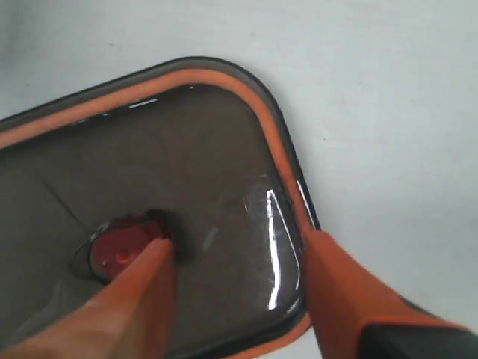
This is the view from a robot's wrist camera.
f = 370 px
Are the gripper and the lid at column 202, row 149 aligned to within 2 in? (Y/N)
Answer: Y
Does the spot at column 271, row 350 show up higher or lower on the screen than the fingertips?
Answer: Lower
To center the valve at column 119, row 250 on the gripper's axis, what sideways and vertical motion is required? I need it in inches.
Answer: Left 2.2 in, then down 0.9 in
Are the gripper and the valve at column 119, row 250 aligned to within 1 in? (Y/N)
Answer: N
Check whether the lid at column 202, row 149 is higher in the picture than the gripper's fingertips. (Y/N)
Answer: Y
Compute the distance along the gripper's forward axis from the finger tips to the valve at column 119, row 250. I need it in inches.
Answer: Around 1.8 in
